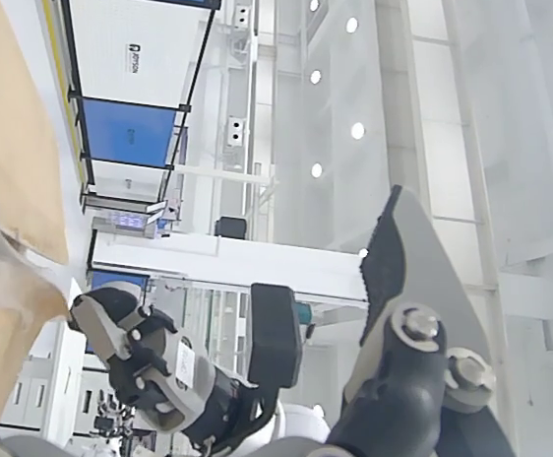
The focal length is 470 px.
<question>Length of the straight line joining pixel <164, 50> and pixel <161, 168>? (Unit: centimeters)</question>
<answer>225.9 cm</answer>
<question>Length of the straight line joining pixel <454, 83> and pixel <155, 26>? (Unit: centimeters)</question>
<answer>605.9 cm</answer>
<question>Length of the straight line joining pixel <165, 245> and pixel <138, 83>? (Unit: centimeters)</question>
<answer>368.7 cm</answer>
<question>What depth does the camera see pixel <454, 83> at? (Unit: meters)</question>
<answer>7.968 m</answer>
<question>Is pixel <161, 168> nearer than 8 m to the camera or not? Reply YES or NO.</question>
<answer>YES</answer>
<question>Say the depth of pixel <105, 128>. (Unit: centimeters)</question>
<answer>455.7 cm</answer>
